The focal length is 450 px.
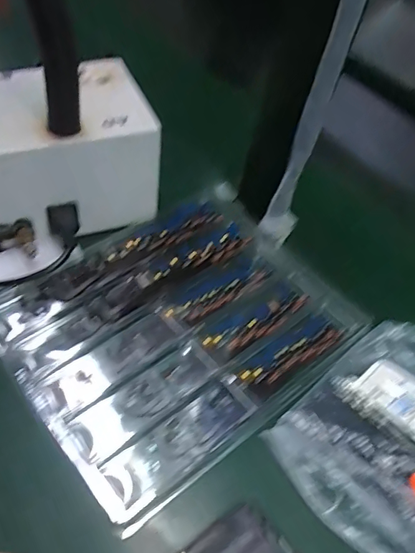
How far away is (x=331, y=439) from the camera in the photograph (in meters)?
0.33

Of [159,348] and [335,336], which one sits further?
[335,336]

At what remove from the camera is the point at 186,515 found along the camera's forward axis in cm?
28.9

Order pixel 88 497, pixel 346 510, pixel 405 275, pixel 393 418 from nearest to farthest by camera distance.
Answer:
pixel 88 497
pixel 346 510
pixel 393 418
pixel 405 275

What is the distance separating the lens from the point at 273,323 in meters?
0.40

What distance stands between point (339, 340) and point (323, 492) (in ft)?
0.45

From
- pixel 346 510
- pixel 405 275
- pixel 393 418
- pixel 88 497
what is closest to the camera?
pixel 88 497

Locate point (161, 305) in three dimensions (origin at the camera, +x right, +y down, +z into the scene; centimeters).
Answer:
(-4.1, 2.6, 38.9)

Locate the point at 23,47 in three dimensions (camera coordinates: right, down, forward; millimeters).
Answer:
(-272, -333, 673)

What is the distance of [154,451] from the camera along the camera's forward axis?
12.05 inches

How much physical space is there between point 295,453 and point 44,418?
0.603 feet

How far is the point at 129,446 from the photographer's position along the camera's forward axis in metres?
0.30

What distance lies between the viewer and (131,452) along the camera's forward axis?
0.30 metres

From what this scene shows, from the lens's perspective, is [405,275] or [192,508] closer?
[192,508]

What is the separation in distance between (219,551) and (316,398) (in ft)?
0.47

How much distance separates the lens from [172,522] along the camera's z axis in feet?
0.93

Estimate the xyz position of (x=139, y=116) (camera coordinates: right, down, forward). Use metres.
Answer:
(-0.060, -0.135, 0.396)

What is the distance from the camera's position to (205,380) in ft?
1.15

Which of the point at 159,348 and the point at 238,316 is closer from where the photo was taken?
the point at 159,348

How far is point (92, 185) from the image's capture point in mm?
412

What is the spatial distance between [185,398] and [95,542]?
119 mm

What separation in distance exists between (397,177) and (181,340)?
0.84 m

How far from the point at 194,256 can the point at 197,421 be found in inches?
6.52
